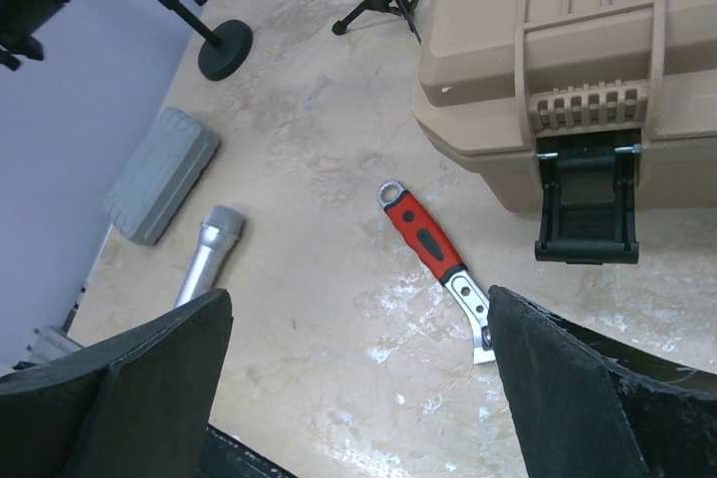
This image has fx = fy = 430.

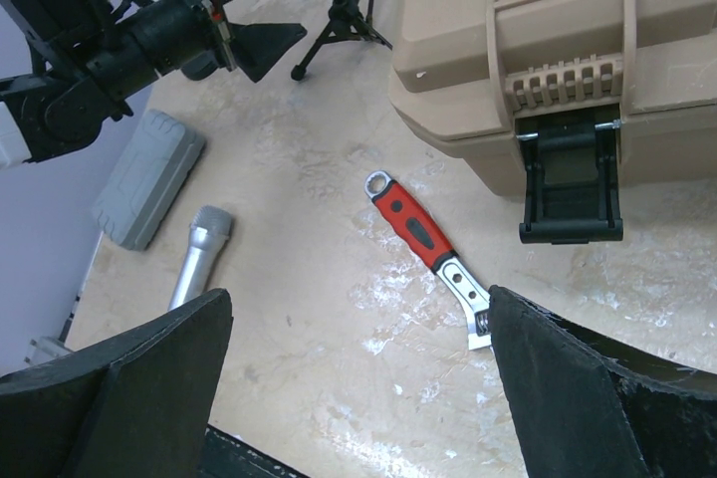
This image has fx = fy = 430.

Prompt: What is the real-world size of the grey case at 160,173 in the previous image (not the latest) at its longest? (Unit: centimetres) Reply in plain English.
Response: Approximately 19.6 cm.

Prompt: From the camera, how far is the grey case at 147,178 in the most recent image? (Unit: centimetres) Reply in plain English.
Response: 61.4 cm, roughly.

